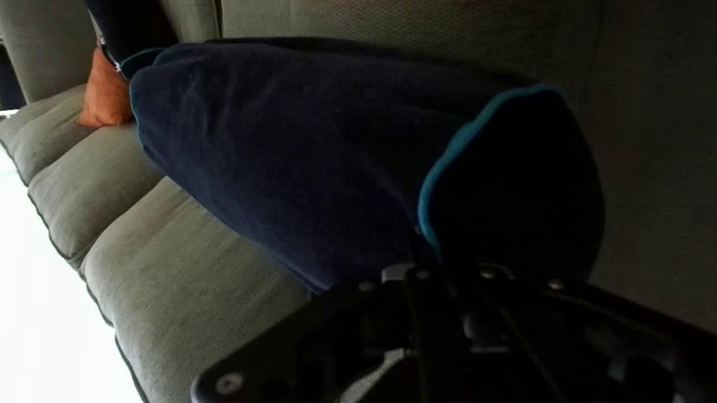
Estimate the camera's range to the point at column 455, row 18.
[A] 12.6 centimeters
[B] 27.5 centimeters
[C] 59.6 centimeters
B
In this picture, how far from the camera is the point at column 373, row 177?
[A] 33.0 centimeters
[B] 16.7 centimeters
B
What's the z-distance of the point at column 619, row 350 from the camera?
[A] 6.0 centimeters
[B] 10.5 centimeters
B
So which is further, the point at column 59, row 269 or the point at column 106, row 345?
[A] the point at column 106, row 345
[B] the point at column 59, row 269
B
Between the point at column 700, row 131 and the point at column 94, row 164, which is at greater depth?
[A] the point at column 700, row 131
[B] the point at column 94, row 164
B
